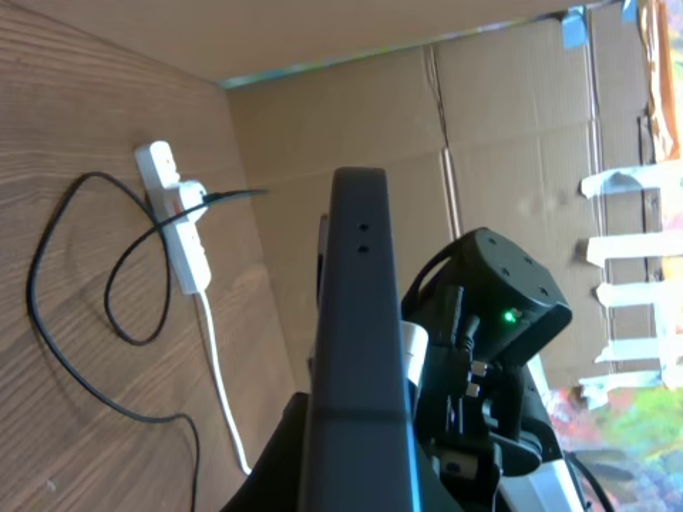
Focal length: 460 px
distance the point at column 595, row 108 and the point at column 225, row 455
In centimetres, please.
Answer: About 94.4cm
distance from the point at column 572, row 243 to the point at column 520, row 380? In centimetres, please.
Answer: About 83.8cm
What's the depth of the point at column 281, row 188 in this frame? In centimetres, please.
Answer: About 102.0cm
